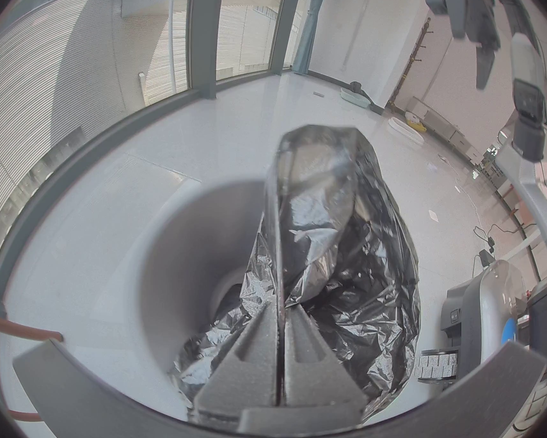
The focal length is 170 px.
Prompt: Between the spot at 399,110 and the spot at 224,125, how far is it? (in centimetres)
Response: 402.8 cm

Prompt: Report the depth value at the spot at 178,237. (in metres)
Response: 0.133 m

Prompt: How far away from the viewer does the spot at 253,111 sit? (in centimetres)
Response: 81.6 cm

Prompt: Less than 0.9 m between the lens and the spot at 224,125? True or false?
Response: true

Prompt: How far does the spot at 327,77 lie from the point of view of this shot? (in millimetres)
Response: 2635 mm

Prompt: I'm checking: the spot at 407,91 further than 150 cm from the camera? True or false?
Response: true

